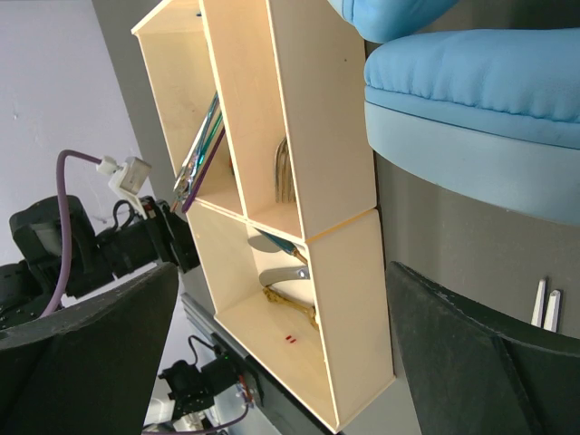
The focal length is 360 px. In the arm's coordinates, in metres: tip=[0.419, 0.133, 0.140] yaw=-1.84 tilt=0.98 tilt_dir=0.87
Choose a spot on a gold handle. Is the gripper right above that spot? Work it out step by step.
Gold handle: pixel (275, 298)
Spot straight below the gripper: (445, 195)
Error right in the picture: about -0.174 m
Error up in the picture: about -0.207 m
Picture right, in the arm's axes = (cos(yaw), sin(yaw)) = (cos(-1.84), sin(-1.84)) = (-0.266, -0.964)
Picture up, in the arm's axes = (-sin(yaw), cos(yaw)) = (0.964, -0.266)
Move = error right * picture right + error up * picture up = -0.174 * (-0.266, -0.964) + (-0.207) * (0.964, -0.266) = (-0.153, 0.223) m
Goal = tip + move = (0.419, 0.133) + (-0.153, 0.223) = (0.266, 0.356) m
Length of the move = sqrt((-0.153)^2 + 0.223^2) = 0.270 m
Lined up (within 0.02 m)? 0.270 >= 0.02, so no
